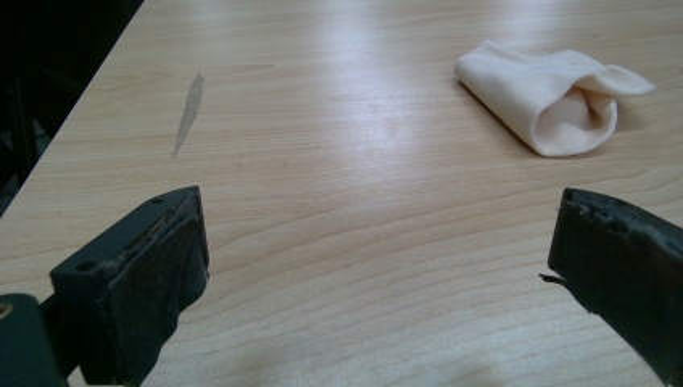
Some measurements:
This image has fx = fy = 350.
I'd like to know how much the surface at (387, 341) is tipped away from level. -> 0°
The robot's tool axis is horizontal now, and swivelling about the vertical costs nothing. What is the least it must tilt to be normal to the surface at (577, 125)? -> 65°
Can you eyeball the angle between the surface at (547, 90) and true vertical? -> 72°
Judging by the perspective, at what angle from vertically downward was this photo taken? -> 44°
